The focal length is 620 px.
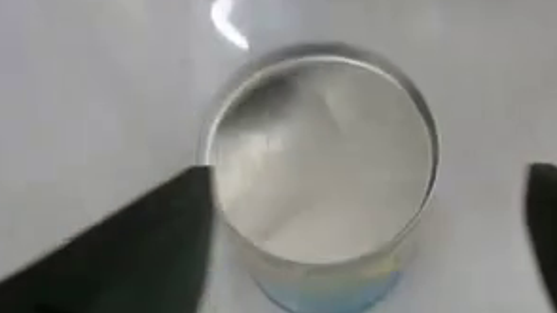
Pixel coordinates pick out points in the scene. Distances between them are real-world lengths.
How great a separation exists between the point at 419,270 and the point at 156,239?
188 mm

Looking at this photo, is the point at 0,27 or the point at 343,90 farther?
the point at 0,27

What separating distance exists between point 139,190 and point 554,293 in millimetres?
209

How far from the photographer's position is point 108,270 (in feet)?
0.235

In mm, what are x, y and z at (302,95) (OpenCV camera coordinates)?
(7, -18, 180)

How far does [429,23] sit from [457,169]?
0.253 feet

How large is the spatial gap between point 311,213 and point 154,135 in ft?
0.451

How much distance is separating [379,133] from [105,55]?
0.597 feet

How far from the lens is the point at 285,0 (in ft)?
1.020

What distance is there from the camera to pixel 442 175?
0.870 ft

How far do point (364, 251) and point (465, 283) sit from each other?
99 millimetres

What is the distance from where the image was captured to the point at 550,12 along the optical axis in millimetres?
290

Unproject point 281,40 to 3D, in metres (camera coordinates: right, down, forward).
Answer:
(0.002, -0.057, 0.301)

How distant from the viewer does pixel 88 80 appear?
1.001 feet

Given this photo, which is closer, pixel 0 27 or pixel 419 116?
pixel 419 116

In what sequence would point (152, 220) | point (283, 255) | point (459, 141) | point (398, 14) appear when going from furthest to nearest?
point (398, 14) > point (459, 141) > point (283, 255) > point (152, 220)

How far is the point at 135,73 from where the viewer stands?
0.304 m

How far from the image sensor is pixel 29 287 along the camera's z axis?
0.224 ft

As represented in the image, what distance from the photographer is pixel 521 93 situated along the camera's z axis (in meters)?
0.276

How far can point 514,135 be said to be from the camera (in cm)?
26.8

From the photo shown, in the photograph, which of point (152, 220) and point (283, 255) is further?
point (283, 255)

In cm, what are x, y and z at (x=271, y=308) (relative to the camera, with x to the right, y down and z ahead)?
(-0.2, 5.9, 25.2)

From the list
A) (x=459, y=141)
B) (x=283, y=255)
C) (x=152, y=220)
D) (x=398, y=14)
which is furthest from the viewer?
(x=398, y=14)
